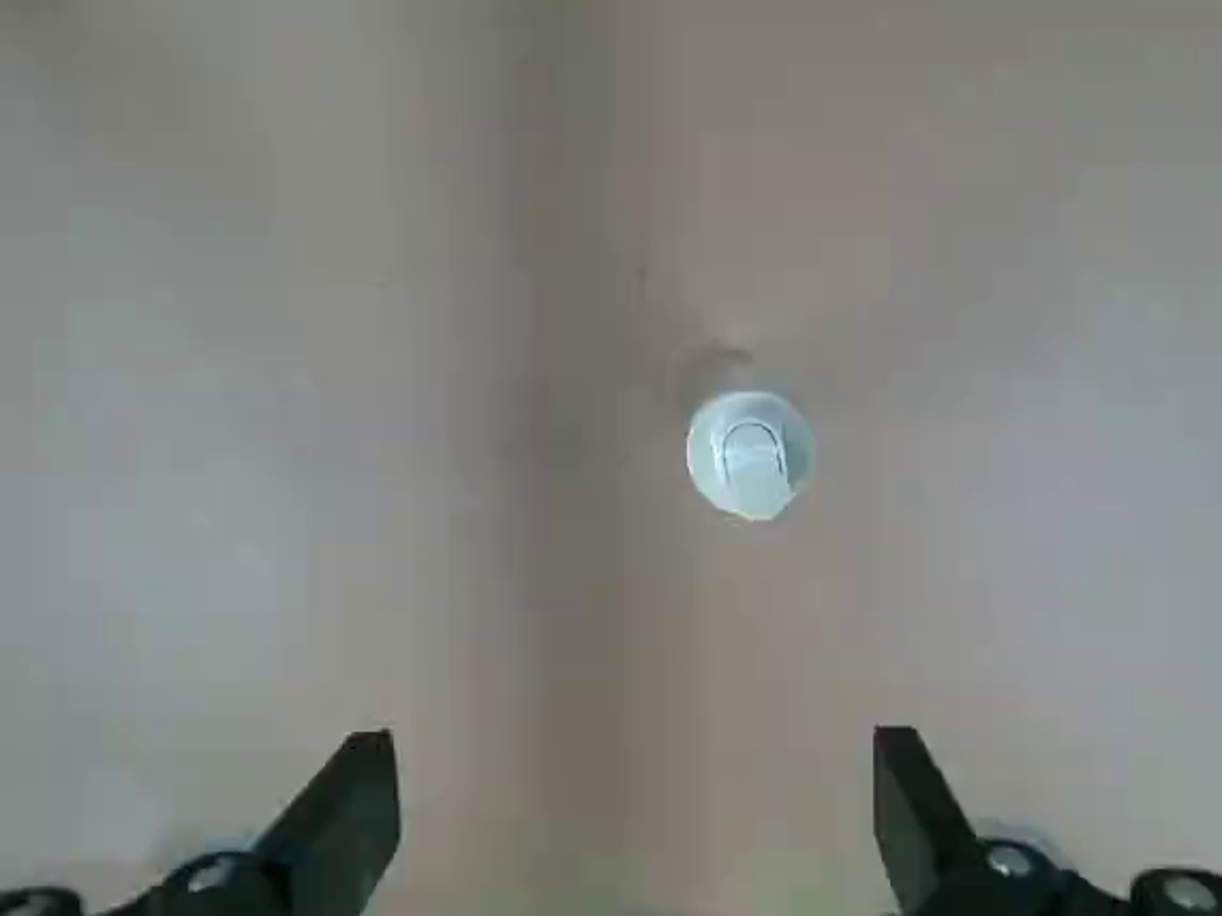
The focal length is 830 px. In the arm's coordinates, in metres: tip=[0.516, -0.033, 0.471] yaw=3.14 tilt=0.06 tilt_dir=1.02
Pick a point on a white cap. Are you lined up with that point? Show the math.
White cap: pixel (750, 450)
Where the gripper would land: (686, 474)
Gap right in the picture ≈ 0.029 m
Gap up in the picture ≈ 0.016 m
Picture right, in the arm's axes = (cos(yaw), sin(yaw)) = (cos(3.14), sin(3.14)) = (-1.000, 0.002)
Picture up, in the arm's axes = (-sin(yaw), cos(yaw)) = (-0.002, -1.000)
Move = gap right * picture right + gap up * picture up = 0.029 * (-1.000, 0.002) + 0.016 * (-0.002, -1.000) = (-0.029, -0.016) m
New position = tip + move = (0.516, -0.033) + (-0.029, -0.016) = (0.487, -0.049) m
Length of the move = sqrt((-0.029)^2 + (-0.016)^2) = 0.033 m
Lined up (within 0.02 m)? 0.033 >= 0.02, so no
